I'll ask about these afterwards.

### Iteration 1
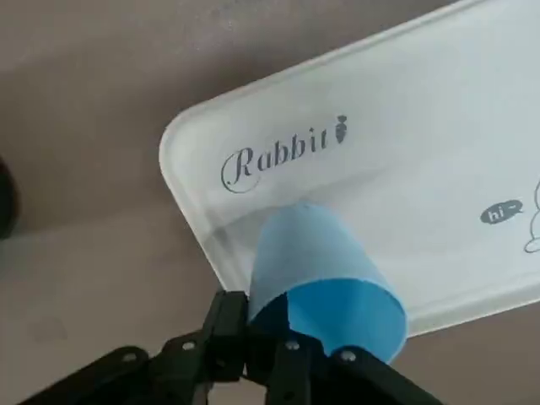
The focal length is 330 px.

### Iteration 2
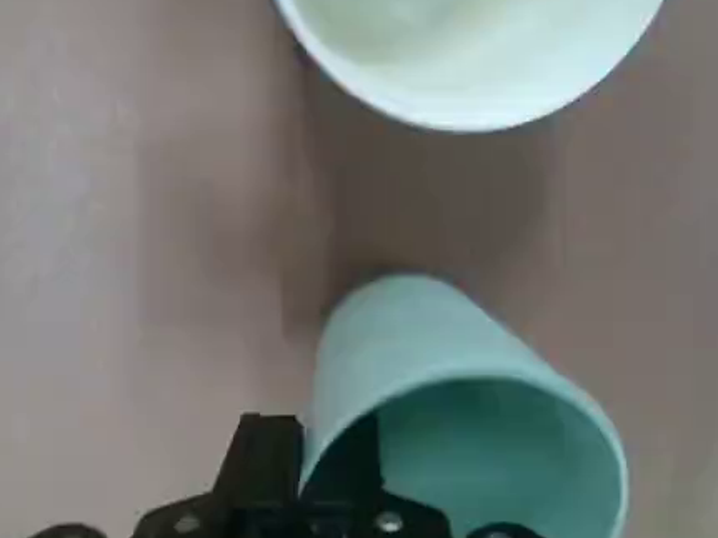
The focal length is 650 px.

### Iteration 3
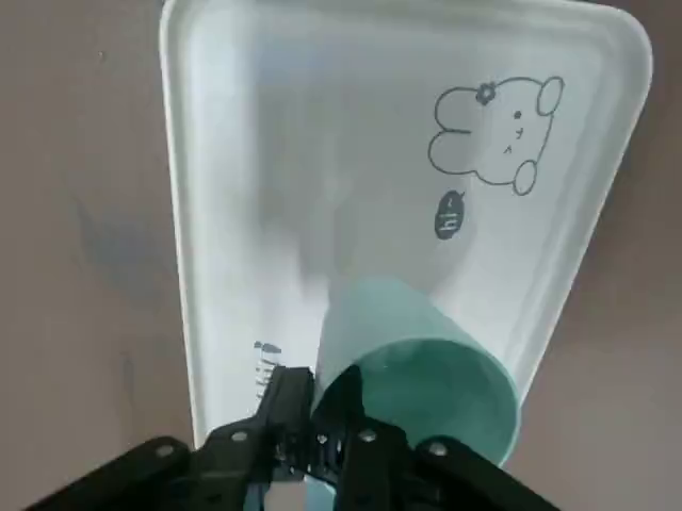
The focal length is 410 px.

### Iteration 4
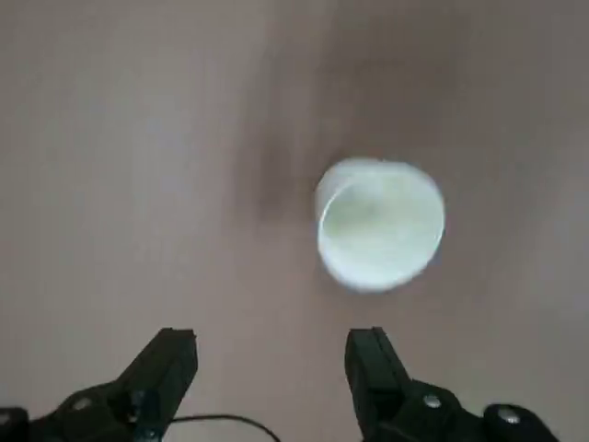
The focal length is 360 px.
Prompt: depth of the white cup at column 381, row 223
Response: Somewhere near 27.5 cm.

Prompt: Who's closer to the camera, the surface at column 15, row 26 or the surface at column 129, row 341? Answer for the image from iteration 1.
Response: The surface at column 15, row 26, it seems.

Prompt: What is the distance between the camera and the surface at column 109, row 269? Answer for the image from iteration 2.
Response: Around 19.5 cm.

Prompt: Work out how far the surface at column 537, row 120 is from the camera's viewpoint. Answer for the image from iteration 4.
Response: 28.2 cm from the camera.

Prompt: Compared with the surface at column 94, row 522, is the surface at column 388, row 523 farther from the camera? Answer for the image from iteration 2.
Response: No

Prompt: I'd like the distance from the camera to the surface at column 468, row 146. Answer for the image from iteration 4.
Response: About 28.4 cm.

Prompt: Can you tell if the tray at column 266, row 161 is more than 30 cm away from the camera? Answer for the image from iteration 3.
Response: No

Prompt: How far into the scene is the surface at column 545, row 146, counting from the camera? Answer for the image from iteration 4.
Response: The surface at column 545, row 146 sits about 29.0 cm away.

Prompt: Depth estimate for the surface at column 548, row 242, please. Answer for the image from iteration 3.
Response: I'd say 23.8 cm.

